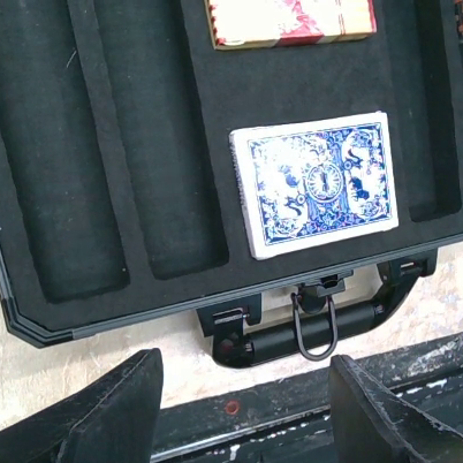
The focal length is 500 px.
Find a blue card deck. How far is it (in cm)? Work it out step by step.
Pixel: (312, 166)
Edge pixels: (307, 122), (322, 244)
Size in pixels = sqrt((322 - 307)^2 + (244 - 122)^2) = 123 px
Actual size ≈ 6.6 cm
Depth = focal length * actual size / size in pixels = 500 * 6.6 / 123 = 26.8 cm
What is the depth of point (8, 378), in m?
0.280
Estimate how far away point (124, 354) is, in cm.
30.3
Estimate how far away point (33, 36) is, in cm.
23.8
